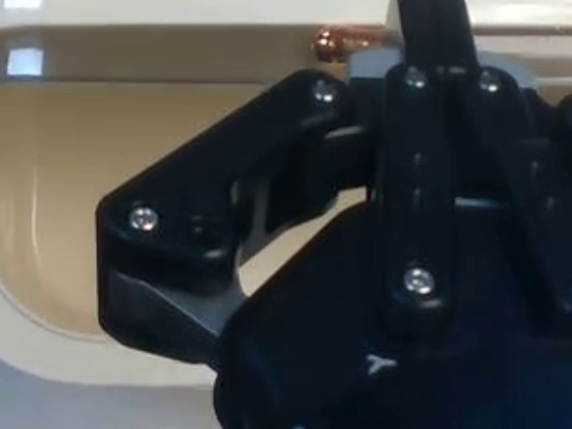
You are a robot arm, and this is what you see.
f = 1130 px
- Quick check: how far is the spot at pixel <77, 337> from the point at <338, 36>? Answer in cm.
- 18.9 cm
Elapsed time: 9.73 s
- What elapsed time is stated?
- The stated elapsed time is 9.73 s.
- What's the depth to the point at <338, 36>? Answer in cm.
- 35.3 cm
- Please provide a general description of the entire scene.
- A black, jointed mechanical gripper with silver screws fills much of the view. Behind it is a tan surface with a rounded corner and a pale border. A shiny, copper-coloured piece is visible near the top, beside the gripper.
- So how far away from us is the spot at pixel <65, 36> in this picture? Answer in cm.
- 35.4 cm
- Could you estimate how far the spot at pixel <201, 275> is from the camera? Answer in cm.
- 15.7 cm
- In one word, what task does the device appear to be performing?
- Grasping
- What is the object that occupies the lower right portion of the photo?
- It is a black mechanical gripper with jointed links.
